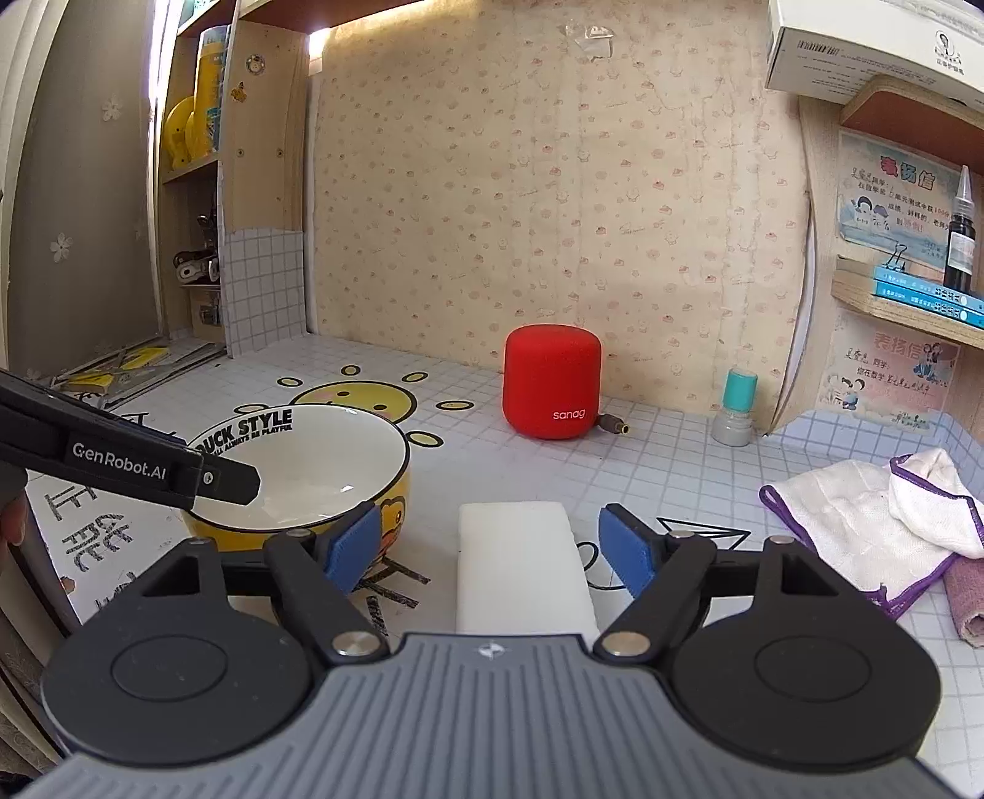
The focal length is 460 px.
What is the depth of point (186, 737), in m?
0.032
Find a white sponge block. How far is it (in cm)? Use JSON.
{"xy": [521, 573], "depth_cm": 20.0}
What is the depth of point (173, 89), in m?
0.454
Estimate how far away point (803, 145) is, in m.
0.280
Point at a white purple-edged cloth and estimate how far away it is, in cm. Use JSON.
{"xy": [845, 525], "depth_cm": 23.2}
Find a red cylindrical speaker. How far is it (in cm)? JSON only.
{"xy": [551, 384], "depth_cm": 34.2}
